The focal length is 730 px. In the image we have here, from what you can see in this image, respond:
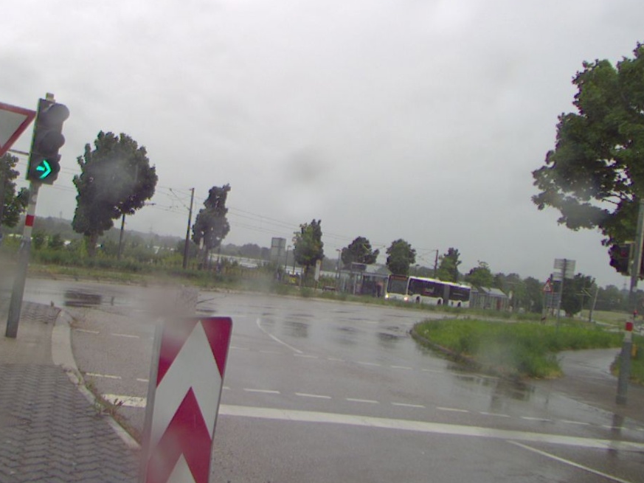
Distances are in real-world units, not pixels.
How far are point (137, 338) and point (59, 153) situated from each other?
12.7 feet

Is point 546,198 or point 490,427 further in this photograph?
point 546,198

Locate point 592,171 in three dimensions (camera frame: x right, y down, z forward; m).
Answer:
(7.11, -1.79, 20.56)

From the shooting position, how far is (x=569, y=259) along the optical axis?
101ft

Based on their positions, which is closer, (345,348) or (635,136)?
(345,348)

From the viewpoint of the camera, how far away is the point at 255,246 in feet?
9.09

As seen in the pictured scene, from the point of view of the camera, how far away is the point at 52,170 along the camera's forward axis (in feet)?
32.1

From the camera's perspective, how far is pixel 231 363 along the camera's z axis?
1136 centimetres

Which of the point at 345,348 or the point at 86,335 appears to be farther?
the point at 345,348

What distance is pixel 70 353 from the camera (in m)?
9.55

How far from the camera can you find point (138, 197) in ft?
165

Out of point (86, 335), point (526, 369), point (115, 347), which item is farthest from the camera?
point (526, 369)

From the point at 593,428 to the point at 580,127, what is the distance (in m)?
11.2

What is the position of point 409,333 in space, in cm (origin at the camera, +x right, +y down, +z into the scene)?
(294, 307, 2567)

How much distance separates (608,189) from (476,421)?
13929mm

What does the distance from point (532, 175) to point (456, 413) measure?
42.5 ft

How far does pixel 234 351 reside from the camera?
12.8 m

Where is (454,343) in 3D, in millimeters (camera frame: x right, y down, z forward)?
(3342, 2543, 19444)

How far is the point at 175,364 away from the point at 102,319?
498cm

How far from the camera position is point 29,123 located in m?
9.76

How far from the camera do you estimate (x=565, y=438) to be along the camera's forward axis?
947cm

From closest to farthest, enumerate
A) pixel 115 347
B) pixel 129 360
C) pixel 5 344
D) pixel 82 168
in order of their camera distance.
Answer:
pixel 5 344 < pixel 129 360 < pixel 115 347 < pixel 82 168

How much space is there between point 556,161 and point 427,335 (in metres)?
6.24
